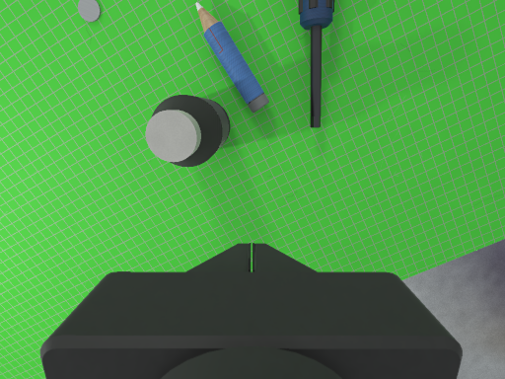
Measure the sideways offset of the marker from the jaws. Use centimeters.

1.6 to the left

Forward distance along the approach axis, fingertips to the marker in centimeters? Leave out the unit.

12.3

Distance and direction, both horizontal and vertical, from the gripper's aim to the bottle in centimeters?

3.8 to the left, 5.8 up

What is the two-direction offset between the gripper axis and the coin in centimeters?

13.9 to the left, 15.4 up

What planar move lines the claw up with the screwdriver, no forward motion in centimeters?

4.9 to the right, 13.8 up

